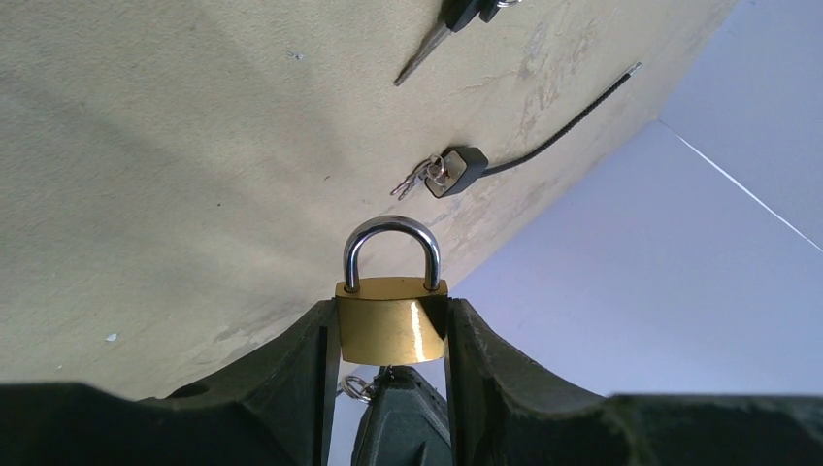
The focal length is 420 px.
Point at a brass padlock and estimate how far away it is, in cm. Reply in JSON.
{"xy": [392, 308], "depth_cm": 13.5}
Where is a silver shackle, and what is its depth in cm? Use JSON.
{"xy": [389, 222], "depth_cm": 12.3}
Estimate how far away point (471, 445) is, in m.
0.100
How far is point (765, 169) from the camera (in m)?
0.633
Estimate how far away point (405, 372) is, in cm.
16.6
